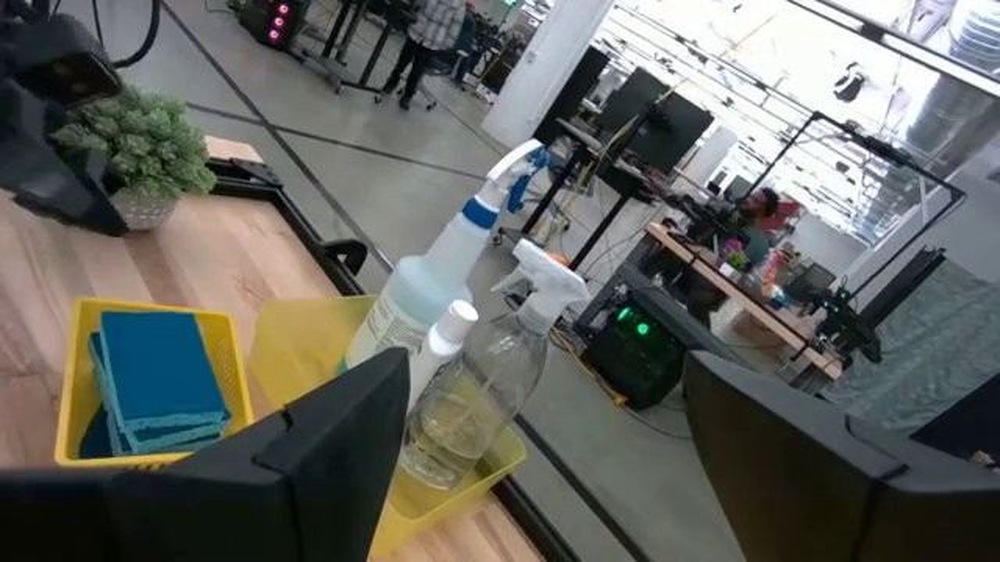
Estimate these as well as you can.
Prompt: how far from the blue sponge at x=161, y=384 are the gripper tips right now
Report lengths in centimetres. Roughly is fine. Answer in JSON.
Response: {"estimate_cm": 36}

